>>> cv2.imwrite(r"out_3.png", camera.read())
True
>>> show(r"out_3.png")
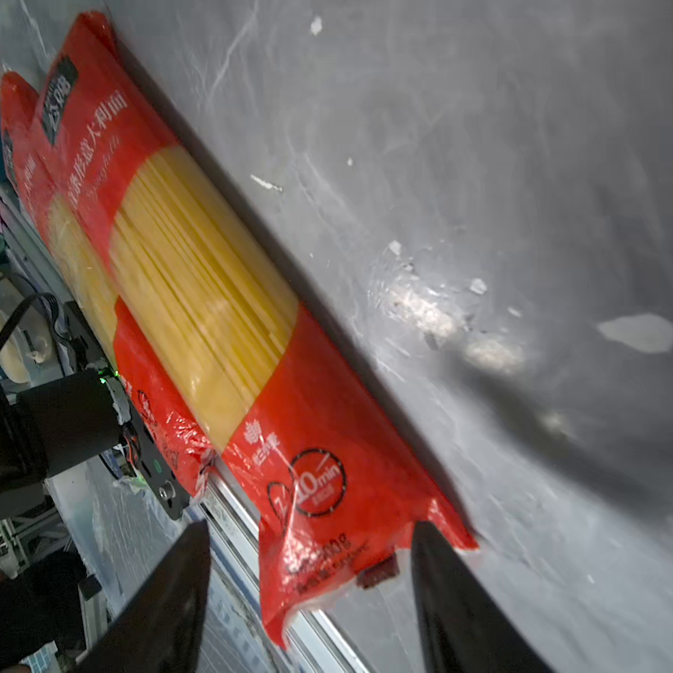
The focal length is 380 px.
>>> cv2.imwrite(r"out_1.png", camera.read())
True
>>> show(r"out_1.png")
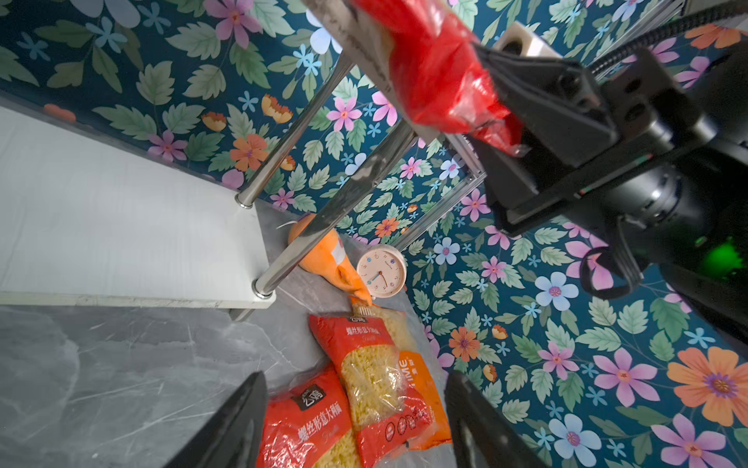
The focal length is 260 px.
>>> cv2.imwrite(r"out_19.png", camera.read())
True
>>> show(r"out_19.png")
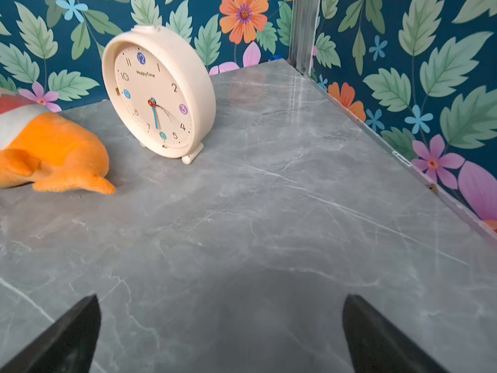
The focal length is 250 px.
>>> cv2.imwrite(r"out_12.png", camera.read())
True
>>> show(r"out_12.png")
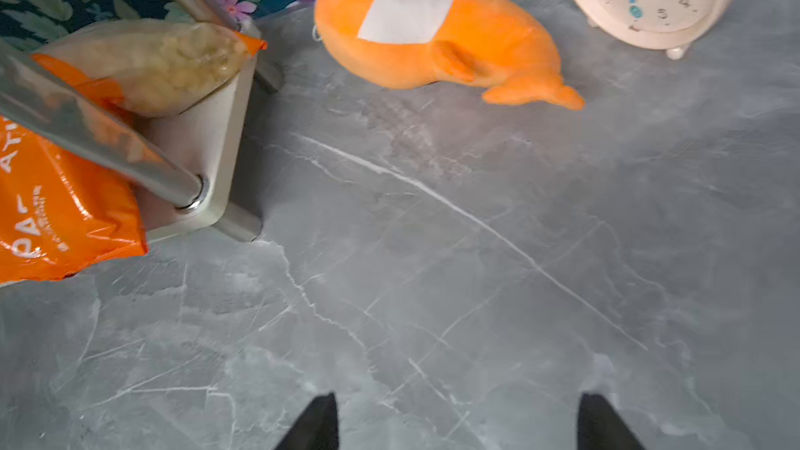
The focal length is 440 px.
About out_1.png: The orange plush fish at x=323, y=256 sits 16.0 inches from the gripper's fingertips.
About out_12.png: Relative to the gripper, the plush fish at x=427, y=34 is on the left.
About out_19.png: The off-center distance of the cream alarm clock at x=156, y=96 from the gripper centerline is 2.4 inches left.
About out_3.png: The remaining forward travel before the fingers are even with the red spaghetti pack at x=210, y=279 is 3.1 inches.
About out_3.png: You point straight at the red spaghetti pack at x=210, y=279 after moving 1.4 inches left and 1.4 inches up.
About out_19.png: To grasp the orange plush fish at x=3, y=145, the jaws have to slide left.
